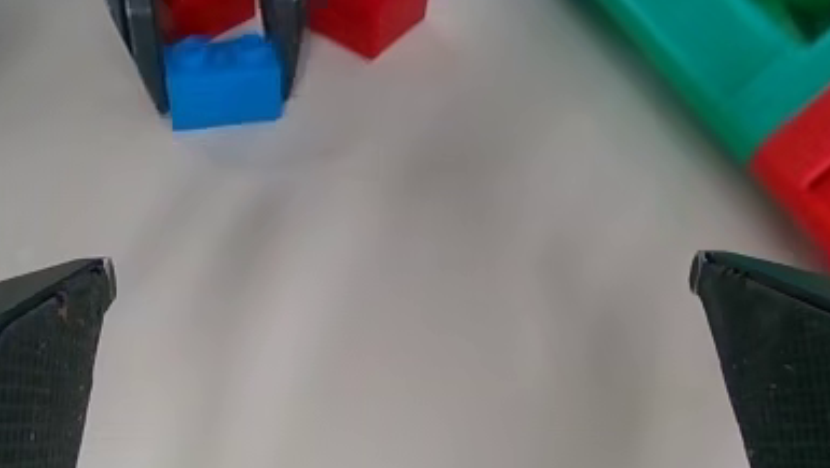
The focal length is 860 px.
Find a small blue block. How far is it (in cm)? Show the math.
Location: (229, 80)
Opposite edges: (169, 86), (281, 73)
Apparent size = sqrt((281 - 169)**2 + (86 - 73)**2) = 113 px
Physical size ~ 3.0 cm
Depth = focal length * physical size / apparent size = 860 * 3.0 / 113 = 22.8 cm
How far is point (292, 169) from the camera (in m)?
0.233
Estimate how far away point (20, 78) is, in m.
0.248
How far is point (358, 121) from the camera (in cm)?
24.6
